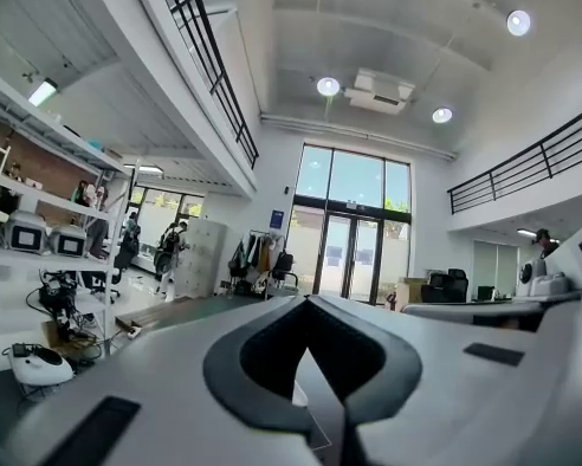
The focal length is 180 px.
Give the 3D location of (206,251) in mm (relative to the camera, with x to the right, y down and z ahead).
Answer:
(-2000, 467, 4097)

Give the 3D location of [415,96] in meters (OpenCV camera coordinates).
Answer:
(3.636, -3.913, 3.524)

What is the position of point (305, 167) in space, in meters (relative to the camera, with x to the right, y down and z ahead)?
(0.423, -1.937, 4.994)

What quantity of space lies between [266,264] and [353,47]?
568.2 cm

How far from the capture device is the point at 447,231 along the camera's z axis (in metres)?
4.271

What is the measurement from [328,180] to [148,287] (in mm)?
5428

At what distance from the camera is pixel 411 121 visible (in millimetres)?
4432

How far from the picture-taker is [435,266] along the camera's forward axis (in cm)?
419.9

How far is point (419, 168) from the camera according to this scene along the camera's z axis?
180.19 inches

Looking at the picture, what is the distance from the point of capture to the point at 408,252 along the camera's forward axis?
15.064ft

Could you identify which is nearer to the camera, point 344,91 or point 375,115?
point 344,91

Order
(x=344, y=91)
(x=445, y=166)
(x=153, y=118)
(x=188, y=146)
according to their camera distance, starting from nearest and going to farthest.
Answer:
(x=153, y=118) → (x=188, y=146) → (x=344, y=91) → (x=445, y=166)

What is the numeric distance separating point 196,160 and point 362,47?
4.643 metres

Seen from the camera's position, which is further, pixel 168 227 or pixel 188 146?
pixel 168 227

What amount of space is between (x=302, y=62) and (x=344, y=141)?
2.603 m

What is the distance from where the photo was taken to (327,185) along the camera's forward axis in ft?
16.130

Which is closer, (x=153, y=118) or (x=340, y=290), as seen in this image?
(x=153, y=118)

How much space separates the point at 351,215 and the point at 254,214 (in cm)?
267.6

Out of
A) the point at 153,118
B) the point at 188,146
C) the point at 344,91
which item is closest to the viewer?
the point at 153,118

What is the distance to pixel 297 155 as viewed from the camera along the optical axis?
480.9 cm

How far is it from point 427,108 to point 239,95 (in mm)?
5495

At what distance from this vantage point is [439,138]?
438.3 centimetres

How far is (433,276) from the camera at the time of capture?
71.10 inches
